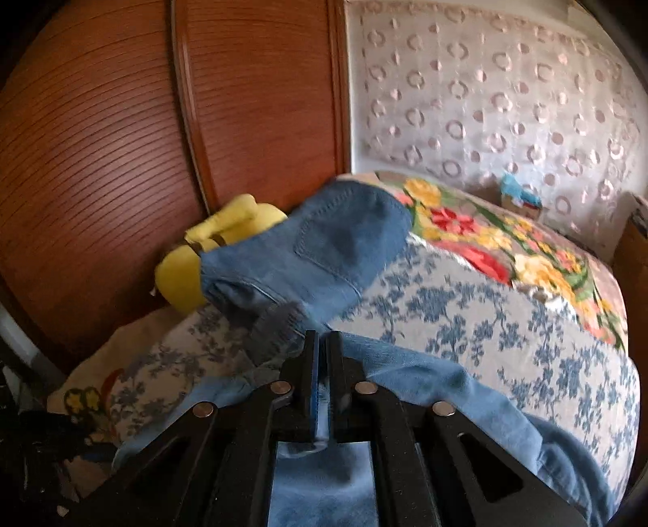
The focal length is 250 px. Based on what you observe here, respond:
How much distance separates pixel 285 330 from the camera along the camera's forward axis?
19.0cm

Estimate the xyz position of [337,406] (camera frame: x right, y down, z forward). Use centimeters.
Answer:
(0.5, 4.1, 7.3)

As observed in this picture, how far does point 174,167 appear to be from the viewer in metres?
0.548

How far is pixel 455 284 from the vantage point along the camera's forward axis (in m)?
0.303

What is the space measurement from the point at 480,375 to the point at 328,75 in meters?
1.110

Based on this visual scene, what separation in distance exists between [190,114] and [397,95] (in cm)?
159.6

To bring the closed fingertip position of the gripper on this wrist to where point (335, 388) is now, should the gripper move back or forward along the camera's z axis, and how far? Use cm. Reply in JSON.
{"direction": "back", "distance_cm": 4.8}

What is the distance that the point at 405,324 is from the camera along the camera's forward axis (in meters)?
0.264

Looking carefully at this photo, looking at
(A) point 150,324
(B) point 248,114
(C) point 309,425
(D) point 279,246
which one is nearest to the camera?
(C) point 309,425

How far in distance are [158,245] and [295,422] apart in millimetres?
713

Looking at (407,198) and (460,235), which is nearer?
(460,235)

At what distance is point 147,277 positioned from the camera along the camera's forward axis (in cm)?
60.3

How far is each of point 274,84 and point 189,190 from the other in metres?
0.451

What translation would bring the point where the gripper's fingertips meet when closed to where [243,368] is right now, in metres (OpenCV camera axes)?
(-0.081, 0.055, 0.107)

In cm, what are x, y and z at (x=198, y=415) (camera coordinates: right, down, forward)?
(-3.9, 4.3, 6.4)

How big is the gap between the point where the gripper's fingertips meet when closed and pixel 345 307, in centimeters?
14.5

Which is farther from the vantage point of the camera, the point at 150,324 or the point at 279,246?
the point at 150,324

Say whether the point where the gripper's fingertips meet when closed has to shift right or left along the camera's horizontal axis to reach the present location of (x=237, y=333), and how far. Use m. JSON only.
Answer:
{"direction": "left", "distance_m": 0.097}

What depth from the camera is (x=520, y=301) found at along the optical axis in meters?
0.269

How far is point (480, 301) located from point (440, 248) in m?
0.529

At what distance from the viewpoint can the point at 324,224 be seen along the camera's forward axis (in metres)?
0.338

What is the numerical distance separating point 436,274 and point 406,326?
10.4 centimetres

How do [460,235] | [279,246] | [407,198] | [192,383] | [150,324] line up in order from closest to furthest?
[192,383] < [279,246] < [150,324] < [460,235] < [407,198]

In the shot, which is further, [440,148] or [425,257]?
[440,148]

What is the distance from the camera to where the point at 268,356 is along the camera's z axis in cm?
19.3

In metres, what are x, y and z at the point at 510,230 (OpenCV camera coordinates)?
(0.802, -0.203, 0.827)

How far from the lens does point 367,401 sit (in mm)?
73
